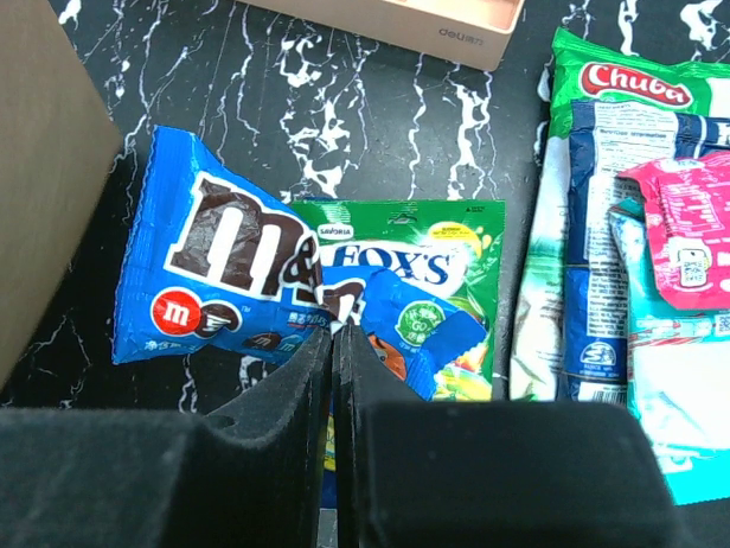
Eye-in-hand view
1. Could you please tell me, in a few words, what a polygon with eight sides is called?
It's called an octagon.
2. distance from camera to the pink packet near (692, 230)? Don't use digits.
twenty-five centimetres
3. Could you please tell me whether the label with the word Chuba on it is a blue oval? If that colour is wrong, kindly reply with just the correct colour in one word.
Red
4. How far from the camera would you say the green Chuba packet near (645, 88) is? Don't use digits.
thirty-one centimetres
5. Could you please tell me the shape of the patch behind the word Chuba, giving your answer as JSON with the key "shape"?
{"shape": "oval"}
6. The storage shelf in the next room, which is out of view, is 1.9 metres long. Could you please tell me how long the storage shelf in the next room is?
The storage shelf is 1.9 metres long.
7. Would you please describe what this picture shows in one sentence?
A dark gripper holds a blue M&M's packet above a black marble-patterned surface, with a green Fox's packet beneath it and several other colourful packets to the right.
